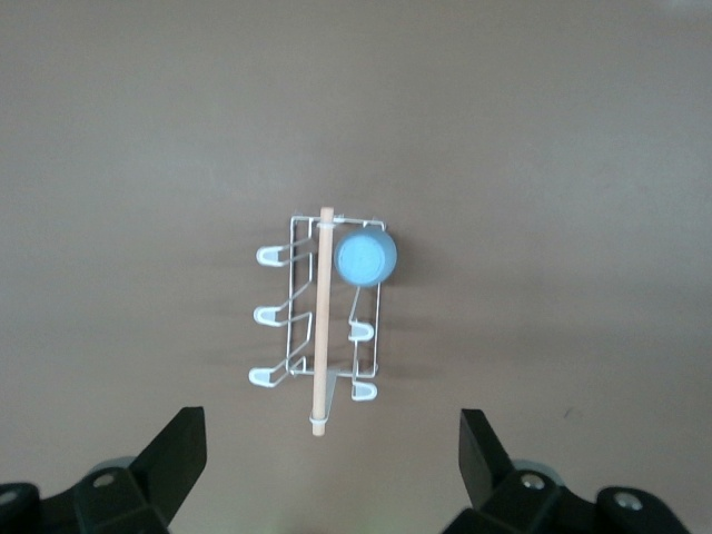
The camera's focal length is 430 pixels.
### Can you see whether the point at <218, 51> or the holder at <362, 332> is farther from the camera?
The point at <218, 51>.

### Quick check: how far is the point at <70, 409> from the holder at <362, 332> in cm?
Approx. 51.9 centimeters.

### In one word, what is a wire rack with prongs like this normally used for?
Holding

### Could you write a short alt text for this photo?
A white wire rack with a blue cup and a wooden stick sits on a plain surface between two black gripper fingers.

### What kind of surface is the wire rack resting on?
A plain greyish-beige surface

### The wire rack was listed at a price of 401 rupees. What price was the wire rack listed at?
401 rupees

